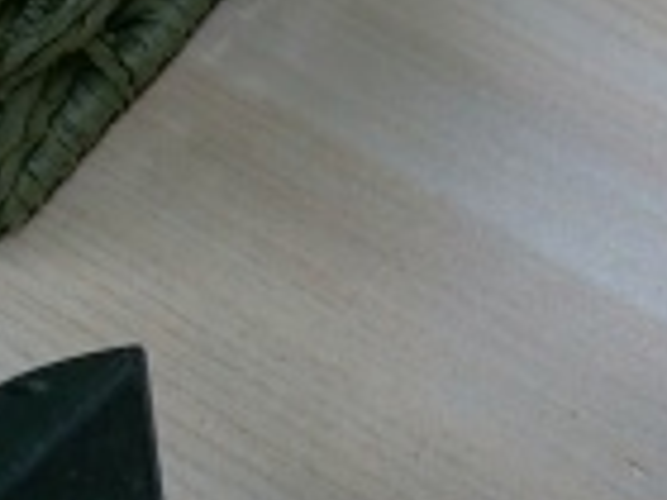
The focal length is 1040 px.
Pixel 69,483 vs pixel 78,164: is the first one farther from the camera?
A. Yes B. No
B
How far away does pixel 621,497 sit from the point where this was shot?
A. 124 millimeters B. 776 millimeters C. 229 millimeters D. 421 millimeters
A
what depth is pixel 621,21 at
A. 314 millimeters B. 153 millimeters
B
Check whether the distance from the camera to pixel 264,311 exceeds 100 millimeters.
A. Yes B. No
A
